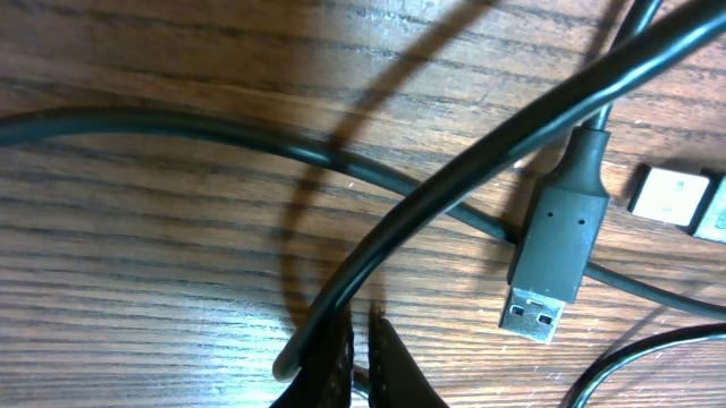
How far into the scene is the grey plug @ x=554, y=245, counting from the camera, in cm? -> 8.5 cm
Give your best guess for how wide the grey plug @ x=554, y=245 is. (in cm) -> 1.6 cm
